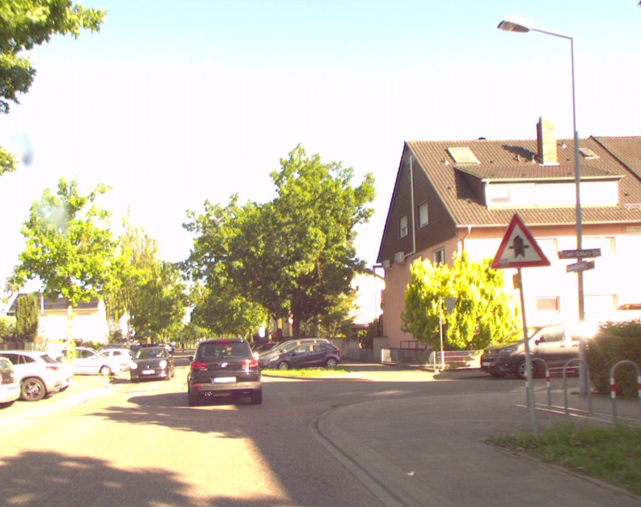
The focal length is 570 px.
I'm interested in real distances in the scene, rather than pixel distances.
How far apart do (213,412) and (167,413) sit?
1.04m

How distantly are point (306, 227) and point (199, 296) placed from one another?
45.5 meters

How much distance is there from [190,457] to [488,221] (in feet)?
82.0

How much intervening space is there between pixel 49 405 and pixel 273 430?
8857 mm

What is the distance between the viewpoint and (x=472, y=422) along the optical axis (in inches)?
381

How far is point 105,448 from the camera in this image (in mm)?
7692

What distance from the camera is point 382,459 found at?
7180 mm

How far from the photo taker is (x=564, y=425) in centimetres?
834

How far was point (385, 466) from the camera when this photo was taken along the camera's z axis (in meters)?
6.76

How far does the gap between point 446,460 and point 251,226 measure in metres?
27.9

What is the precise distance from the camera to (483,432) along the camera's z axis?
869 centimetres

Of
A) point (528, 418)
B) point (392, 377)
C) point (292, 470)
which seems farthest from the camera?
point (392, 377)

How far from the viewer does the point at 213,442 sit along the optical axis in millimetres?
8381

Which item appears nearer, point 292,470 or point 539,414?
point 292,470

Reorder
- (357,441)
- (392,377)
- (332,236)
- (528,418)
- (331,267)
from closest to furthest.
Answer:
(357,441) < (528,418) < (392,377) < (332,236) < (331,267)

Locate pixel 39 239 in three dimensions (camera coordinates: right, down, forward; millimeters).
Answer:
(-13429, -769, 25517)

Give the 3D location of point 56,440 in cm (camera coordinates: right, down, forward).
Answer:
(-442, 304, 860)

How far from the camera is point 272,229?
41.9 meters

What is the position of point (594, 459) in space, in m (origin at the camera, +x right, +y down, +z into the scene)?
(2.94, 2.27, 6.70)

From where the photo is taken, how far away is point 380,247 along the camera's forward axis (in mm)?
40613

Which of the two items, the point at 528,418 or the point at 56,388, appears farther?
the point at 56,388

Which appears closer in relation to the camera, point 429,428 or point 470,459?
point 470,459

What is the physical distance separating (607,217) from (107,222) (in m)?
24.8
